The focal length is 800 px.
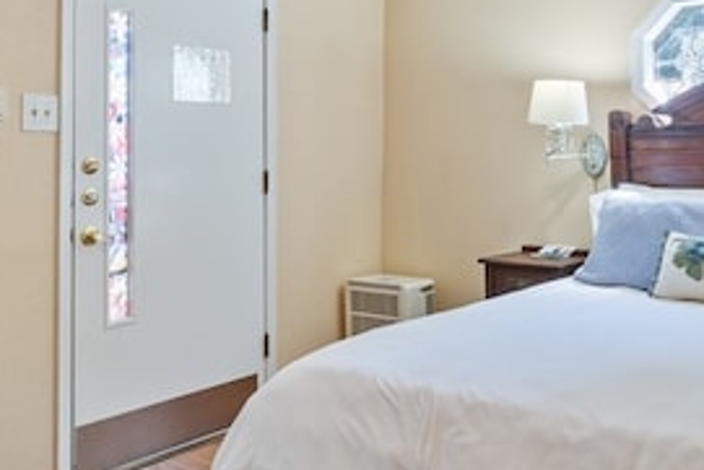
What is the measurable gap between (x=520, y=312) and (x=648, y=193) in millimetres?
1067

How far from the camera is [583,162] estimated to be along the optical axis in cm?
362

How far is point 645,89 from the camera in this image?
3.44 m

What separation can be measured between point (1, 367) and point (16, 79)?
1041 mm

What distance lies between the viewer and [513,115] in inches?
155

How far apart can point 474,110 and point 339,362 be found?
8.23ft

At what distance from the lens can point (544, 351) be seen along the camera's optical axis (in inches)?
73.1

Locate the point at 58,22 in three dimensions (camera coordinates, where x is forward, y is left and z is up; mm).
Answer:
(3171, 1079, 804)

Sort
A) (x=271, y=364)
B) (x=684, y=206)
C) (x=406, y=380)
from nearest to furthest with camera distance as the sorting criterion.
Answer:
(x=406, y=380), (x=684, y=206), (x=271, y=364)

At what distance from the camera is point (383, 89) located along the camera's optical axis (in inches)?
177

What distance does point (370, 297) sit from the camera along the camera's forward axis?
4.22 m

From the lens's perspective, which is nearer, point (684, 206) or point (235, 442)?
point (235, 442)

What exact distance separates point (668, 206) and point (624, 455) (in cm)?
170

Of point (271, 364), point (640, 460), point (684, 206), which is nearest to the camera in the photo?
point (640, 460)

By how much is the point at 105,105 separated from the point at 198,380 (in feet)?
4.13

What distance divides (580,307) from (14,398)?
208 centimetres

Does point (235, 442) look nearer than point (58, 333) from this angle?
Yes

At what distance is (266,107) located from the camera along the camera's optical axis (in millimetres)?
3884

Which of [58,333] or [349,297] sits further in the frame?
[349,297]

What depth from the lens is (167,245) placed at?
3.55 metres

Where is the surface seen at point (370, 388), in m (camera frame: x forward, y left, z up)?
(1.75, -0.05, -0.33)

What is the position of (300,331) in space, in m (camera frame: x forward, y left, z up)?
(4.15, 0.24, -0.48)

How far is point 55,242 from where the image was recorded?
3.22 metres
